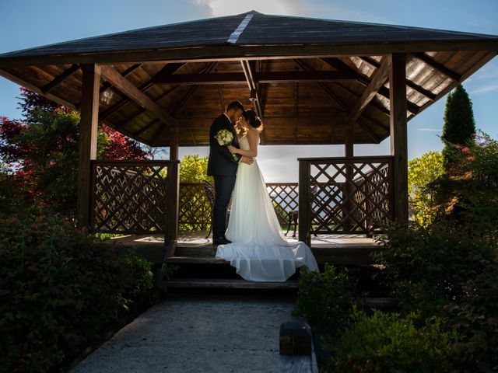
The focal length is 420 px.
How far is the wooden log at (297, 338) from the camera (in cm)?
183.5
